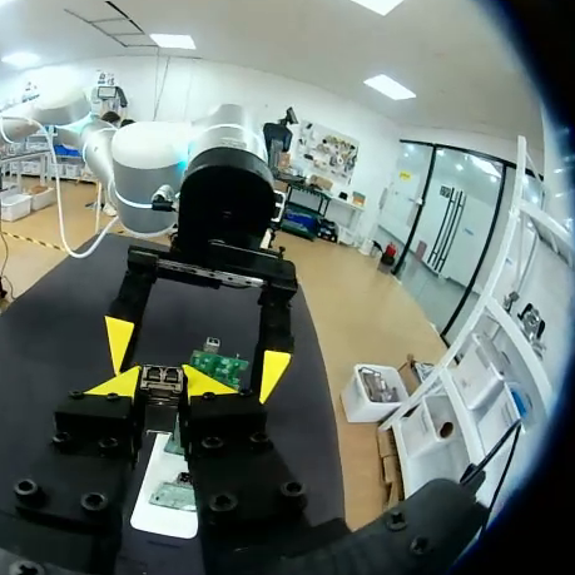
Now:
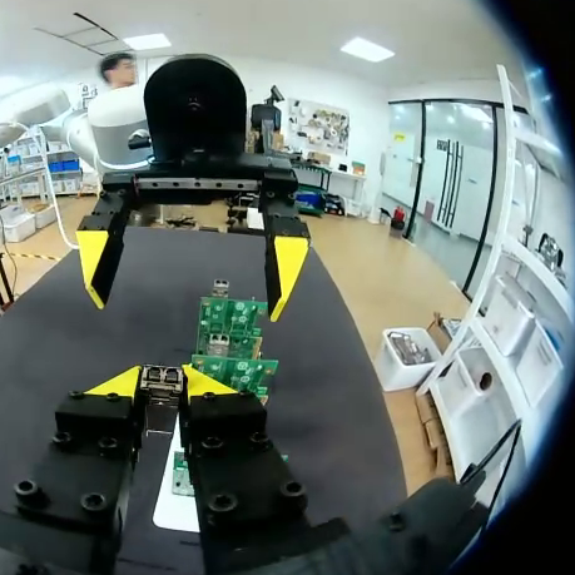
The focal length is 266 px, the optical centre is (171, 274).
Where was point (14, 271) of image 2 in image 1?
[5, 252]
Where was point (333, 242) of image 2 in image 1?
[321, 269]
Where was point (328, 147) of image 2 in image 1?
[332, 173]
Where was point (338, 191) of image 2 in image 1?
[335, 217]
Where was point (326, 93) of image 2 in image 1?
[340, 120]
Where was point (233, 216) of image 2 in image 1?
hidden
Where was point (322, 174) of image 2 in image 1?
[322, 199]
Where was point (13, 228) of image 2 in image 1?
[8, 207]
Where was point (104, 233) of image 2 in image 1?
[129, 318]
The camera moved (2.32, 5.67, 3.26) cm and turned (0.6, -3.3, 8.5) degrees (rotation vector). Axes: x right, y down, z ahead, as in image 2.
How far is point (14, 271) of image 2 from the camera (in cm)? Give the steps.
In image 1: (5, 252)
Lens distortion: too large to triangulate
Depth ~ 211.8 cm
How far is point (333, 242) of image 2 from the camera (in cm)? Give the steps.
In image 1: (321, 269)
Lens distortion: too large to triangulate
Depth ~ 257.3 cm
